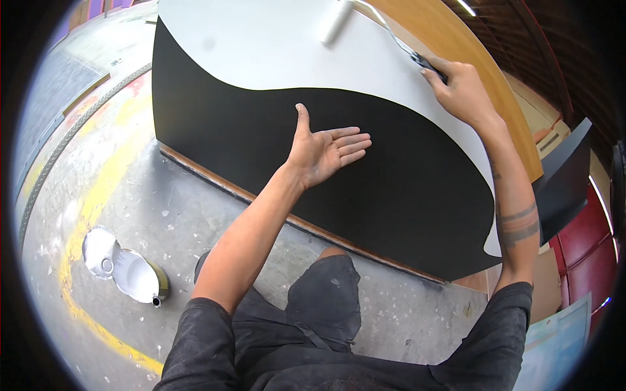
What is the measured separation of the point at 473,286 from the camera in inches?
58.35

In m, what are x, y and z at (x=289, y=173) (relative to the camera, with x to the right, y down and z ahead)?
(-0.053, -0.031, 0.329)

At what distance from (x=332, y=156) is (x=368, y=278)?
2.702ft

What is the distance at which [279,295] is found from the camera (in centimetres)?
72.7

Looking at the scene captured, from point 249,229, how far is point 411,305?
118.9 centimetres

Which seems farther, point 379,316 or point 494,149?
point 379,316

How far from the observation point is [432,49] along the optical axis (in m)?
0.27

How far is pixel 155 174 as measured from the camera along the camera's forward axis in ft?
2.17

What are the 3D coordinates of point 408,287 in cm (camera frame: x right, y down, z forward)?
(54.5, 59.2, 106.3)

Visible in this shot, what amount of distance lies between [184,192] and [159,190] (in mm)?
127

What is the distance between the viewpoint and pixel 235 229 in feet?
0.96

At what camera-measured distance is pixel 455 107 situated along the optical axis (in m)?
0.21

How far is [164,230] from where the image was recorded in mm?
601

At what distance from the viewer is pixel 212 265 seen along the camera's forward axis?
0.26m

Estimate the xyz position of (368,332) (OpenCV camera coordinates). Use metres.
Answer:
(0.237, 0.699, 0.804)

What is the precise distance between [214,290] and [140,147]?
904mm

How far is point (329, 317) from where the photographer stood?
490 millimetres

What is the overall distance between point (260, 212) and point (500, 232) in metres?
0.40

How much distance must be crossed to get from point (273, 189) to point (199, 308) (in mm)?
224
